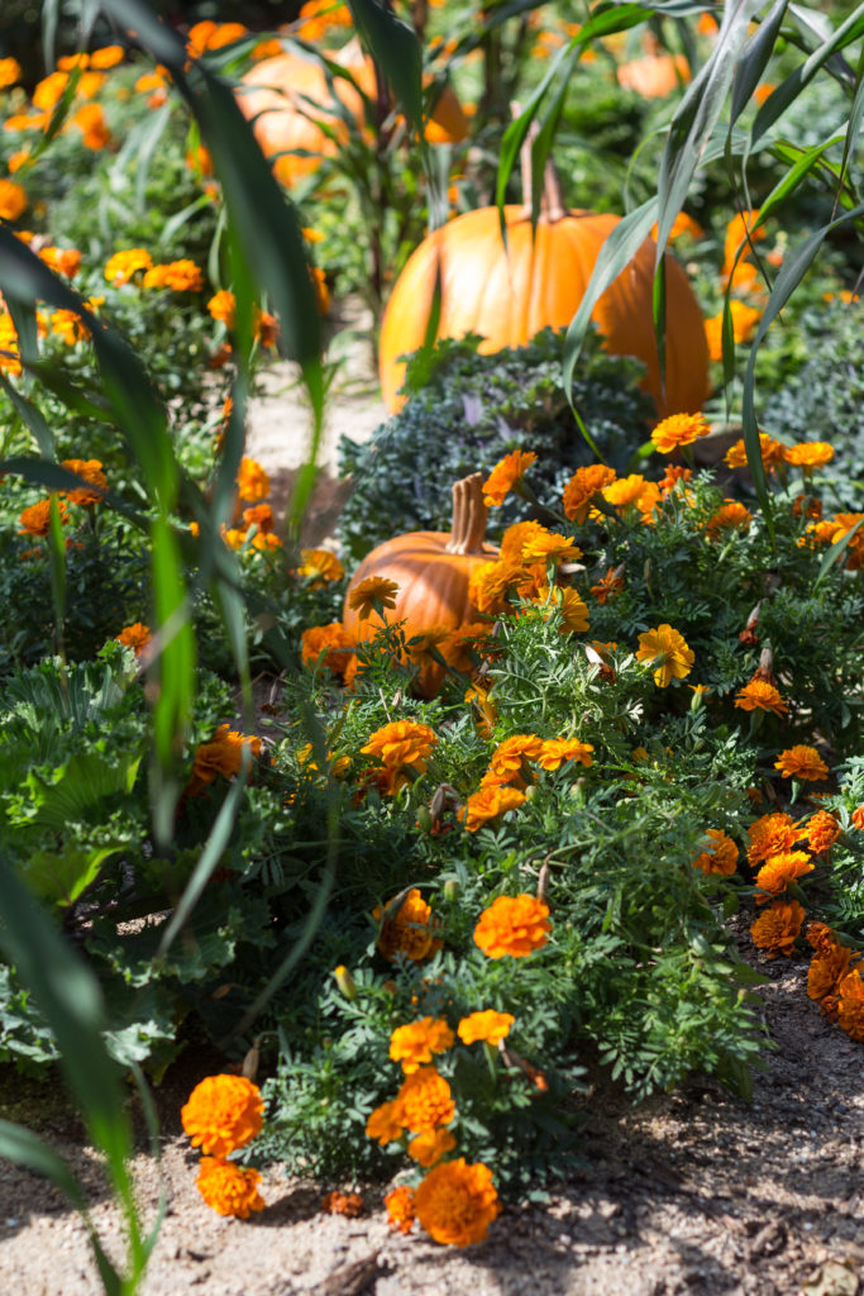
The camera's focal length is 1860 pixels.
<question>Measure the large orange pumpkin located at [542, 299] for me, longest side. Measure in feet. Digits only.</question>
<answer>1.1</answer>
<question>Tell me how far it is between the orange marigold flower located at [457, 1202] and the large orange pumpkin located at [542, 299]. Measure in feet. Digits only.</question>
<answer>3.7</answer>
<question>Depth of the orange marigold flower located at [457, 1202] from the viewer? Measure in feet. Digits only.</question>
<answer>3.7</answer>
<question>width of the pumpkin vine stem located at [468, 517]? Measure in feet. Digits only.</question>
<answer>0.1</answer>
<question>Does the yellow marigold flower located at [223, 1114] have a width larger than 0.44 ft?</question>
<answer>No</answer>
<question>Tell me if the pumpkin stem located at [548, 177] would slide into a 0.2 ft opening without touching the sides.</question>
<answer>Yes</answer>
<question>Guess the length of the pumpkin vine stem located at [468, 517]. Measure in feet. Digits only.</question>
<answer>0.2</answer>
